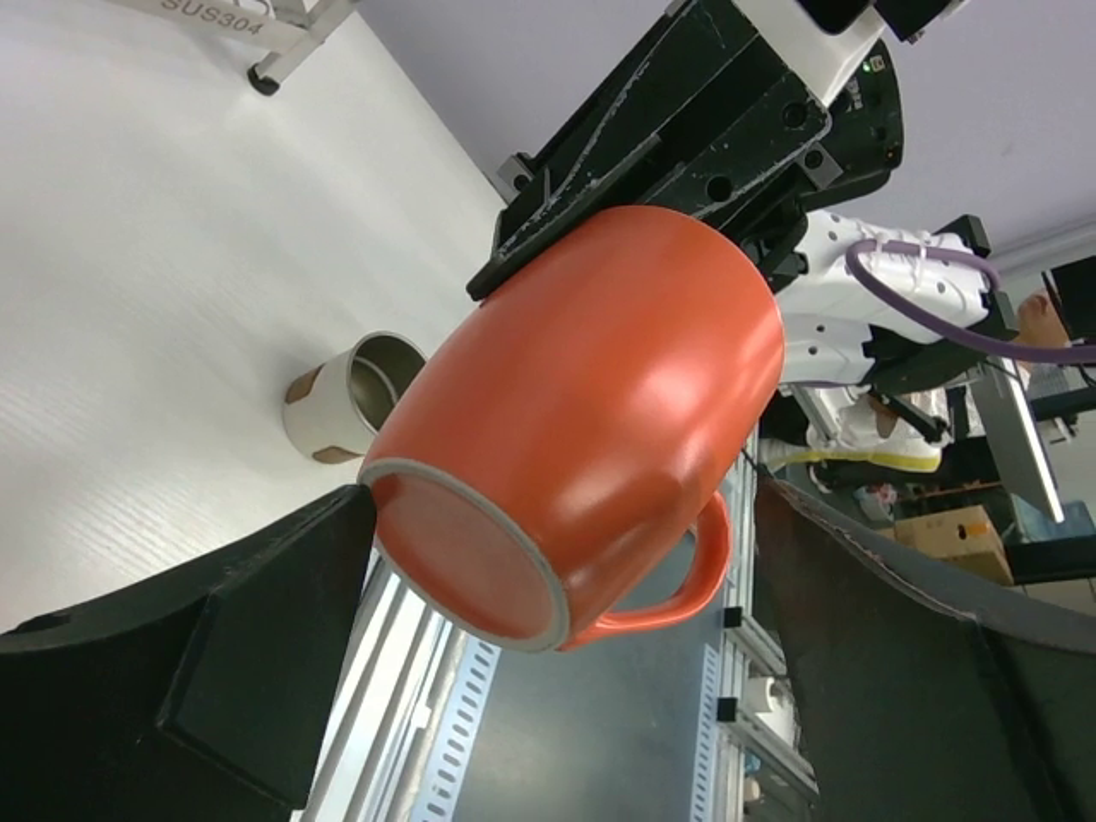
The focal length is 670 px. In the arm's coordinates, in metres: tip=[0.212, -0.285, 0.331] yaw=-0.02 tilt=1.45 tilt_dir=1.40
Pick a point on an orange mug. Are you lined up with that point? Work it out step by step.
Orange mug: at (572, 428)
Spot straight below the gripper: (561, 498)
Gap right in the picture ≈ -0.014 m
Gap up in the picture ≈ 0.006 m
Picture right, in the arm's axes = (cos(yaw), sin(yaw)) = (cos(-0.02), sin(-0.02)) = (1.000, -0.020)
Picture up, in the arm's axes = (-sin(yaw), cos(yaw)) = (0.020, 1.000)
Move = gap right × picture right + gap up × picture up = -0.014 × (1.000, -0.020) + 0.006 × (0.020, 1.000) = (-0.014, 0.006) m
New position = tip + move = (0.212, -0.285) + (-0.014, 0.006) = (0.198, -0.279) m
Length of the move = √((-0.014)² + 0.006²) = 0.015 m
Lined up (within 0.02 m)? 0.015 < 0.02, so yes
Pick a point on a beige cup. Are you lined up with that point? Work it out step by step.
Beige cup: at (336, 406)
Spot straight below the gripper: (561, 498)
Gap right in the picture ≈ 0.079 m (measured parallel to the ground, though from here the point appears left of the landing spot)
Gap up in the picture ≈ 0.149 m
Picture right, in the arm's axes = (cos(yaw), sin(yaw)) = (cos(-0.02), sin(-0.02)) = (1.000, -0.020)
Picture up, in the arm's axes = (-sin(yaw), cos(yaw)) = (0.020, 1.000)
Move = gap right × picture right + gap up × picture up = 0.079 × (1.000, -0.020) + 0.149 × (0.020, 1.000) = (0.082, 0.147) m
New position = tip + move = (0.212, -0.285) + (0.082, 0.147) = (0.294, -0.138) m
Length of the move = √(0.082² + 0.147²) = 0.168 m
Lined up (within 0.02 m)? 0.168 ≥ 0.02, so no
